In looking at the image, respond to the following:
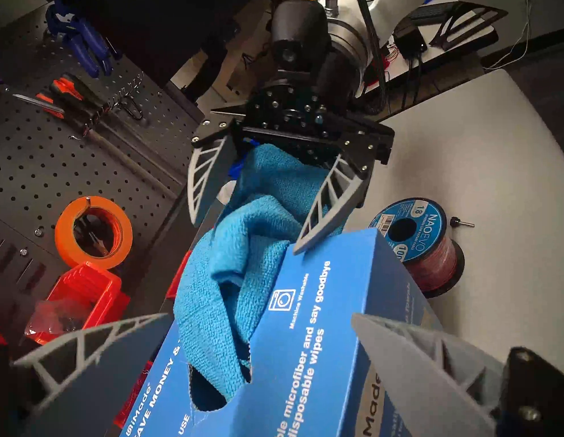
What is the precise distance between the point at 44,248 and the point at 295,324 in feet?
1.428

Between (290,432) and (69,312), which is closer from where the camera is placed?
(290,432)

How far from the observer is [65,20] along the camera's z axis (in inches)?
16.48

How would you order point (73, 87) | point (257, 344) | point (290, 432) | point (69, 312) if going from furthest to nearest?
point (73, 87) > point (69, 312) > point (257, 344) > point (290, 432)

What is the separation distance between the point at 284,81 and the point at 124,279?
42.7 centimetres

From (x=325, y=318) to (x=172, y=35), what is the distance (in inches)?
19.66

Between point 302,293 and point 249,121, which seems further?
point 249,121

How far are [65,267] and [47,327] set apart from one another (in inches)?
6.34

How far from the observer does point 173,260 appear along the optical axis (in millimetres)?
531

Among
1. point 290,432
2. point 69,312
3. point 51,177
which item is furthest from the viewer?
point 51,177

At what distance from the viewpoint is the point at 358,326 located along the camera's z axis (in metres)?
0.105

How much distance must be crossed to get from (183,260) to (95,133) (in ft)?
0.939

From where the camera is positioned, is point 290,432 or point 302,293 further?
point 302,293

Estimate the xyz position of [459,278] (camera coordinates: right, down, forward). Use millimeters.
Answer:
(222, 72, 333)

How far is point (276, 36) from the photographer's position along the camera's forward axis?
0.166 m

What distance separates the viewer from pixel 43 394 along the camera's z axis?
0.166 feet

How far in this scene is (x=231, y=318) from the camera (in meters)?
0.168

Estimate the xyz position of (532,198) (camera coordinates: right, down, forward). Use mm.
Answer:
(328, -31, 329)

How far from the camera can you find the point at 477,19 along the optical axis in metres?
0.659

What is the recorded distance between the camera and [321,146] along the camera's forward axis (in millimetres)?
213

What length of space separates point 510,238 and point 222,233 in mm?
352

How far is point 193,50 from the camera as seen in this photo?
1.466 ft

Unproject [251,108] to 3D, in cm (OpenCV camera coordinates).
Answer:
(-2.3, -8.5, 21.5)
